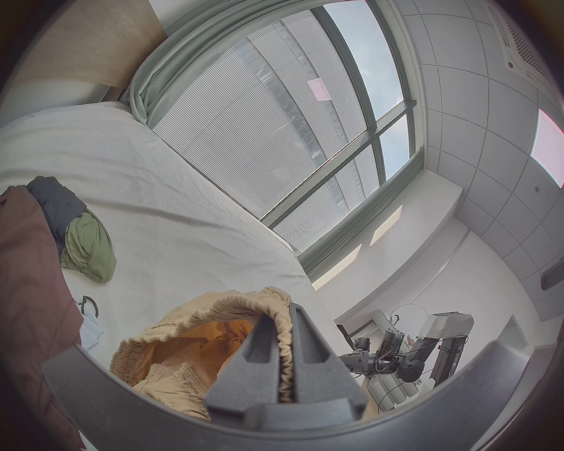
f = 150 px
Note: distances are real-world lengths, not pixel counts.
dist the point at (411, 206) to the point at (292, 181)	1.90 metres.
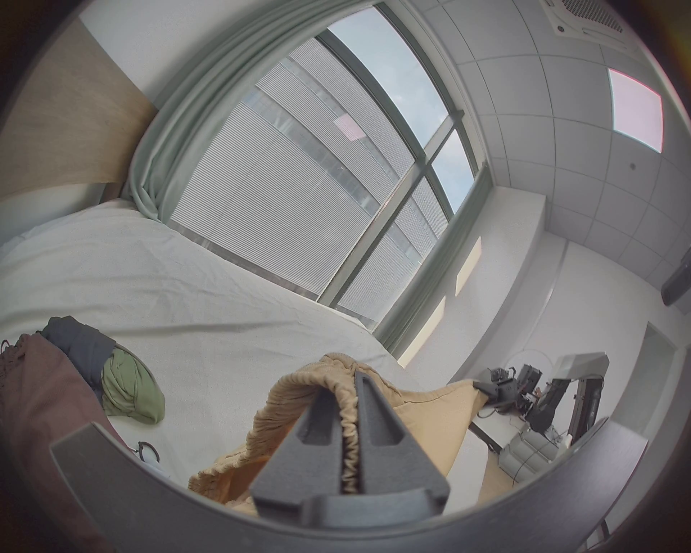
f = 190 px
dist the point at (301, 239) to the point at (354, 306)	0.80 metres.
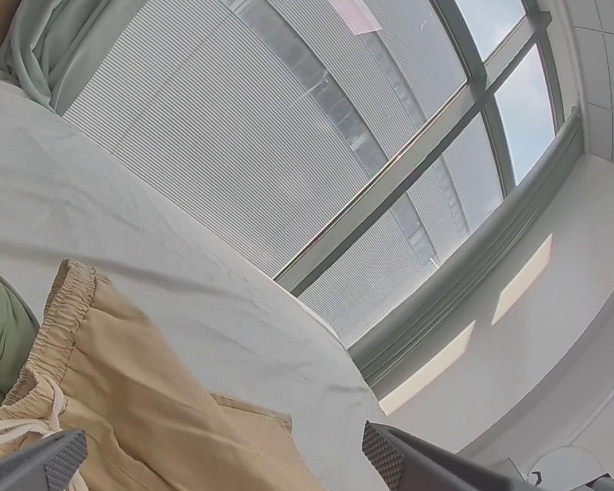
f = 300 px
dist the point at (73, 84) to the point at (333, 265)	1.40 metres.
